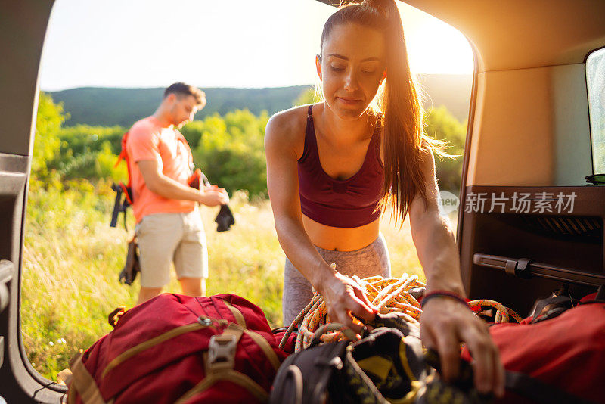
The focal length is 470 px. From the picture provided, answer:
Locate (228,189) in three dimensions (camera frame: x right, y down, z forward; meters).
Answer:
(-2.83, -0.47, 17.81)

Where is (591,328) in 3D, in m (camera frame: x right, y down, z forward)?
(0.49, 0.21, 0.79)

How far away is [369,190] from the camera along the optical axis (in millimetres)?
1841

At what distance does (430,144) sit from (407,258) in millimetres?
5120

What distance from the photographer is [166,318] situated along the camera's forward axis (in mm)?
1091

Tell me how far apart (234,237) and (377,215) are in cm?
642

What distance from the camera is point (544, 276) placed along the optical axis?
1.76 metres

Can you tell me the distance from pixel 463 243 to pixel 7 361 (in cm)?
200

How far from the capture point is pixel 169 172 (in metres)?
3.55

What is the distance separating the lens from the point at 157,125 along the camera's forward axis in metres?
3.52

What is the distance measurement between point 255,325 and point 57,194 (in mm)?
9423

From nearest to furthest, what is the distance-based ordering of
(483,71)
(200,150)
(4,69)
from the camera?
(4,69) < (483,71) < (200,150)

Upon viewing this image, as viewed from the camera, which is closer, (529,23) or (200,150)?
(529,23)

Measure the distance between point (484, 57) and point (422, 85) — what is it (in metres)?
0.42

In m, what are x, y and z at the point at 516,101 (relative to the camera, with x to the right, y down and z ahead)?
(0.91, -0.43, 1.99)

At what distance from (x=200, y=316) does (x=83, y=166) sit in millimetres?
15277

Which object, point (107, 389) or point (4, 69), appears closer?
point (107, 389)

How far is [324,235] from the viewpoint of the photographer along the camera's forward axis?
76.9 inches

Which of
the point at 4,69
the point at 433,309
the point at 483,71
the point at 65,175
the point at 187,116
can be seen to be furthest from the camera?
the point at 65,175

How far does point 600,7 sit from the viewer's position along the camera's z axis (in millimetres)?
1600

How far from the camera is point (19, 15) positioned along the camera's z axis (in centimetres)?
171

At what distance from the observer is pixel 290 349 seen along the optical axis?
3.99ft
